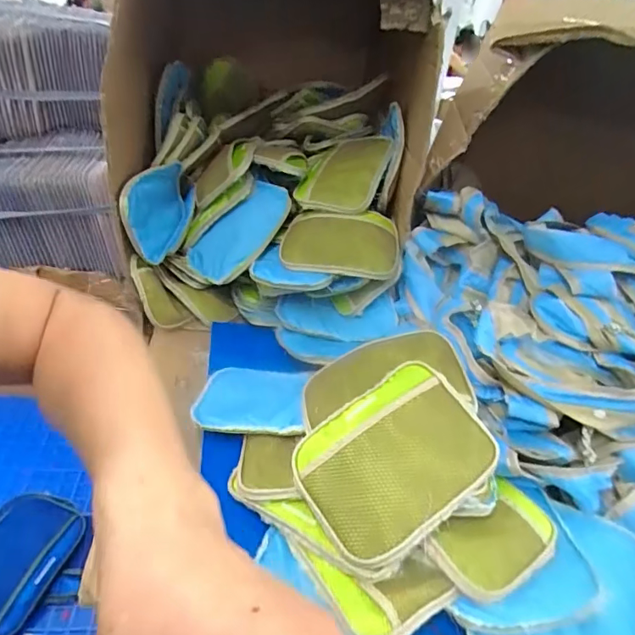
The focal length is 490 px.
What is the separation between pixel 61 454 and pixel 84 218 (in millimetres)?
454

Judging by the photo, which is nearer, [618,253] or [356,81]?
[618,253]

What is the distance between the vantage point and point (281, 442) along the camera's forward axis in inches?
22.10

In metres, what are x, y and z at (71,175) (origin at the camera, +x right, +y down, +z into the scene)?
(-0.467, -0.269, 0.877)

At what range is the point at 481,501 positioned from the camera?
48.4cm

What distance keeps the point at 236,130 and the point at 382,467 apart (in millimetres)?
734

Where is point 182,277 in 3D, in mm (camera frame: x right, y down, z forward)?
(-227, -68, 801)

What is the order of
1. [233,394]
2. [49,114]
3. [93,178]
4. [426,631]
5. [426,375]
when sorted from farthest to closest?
[49,114], [93,178], [233,394], [426,375], [426,631]

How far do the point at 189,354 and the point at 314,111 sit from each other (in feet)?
1.661

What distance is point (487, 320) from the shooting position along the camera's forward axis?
568mm

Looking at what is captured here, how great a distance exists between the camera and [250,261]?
31.06 inches

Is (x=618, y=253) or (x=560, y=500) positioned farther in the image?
(x=618, y=253)

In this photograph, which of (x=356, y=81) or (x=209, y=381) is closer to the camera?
(x=209, y=381)

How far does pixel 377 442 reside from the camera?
494 millimetres

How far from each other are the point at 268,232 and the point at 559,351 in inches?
18.18

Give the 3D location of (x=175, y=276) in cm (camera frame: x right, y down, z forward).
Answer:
(-24.0, -6.9, 80.4)

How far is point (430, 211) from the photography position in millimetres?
779

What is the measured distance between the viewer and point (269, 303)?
2.665 feet

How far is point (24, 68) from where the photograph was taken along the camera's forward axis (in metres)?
0.934

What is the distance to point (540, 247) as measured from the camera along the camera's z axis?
0.701m

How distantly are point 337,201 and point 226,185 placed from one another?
0.627ft

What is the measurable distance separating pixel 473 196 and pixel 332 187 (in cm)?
23.1

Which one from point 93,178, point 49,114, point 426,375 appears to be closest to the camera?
point 426,375
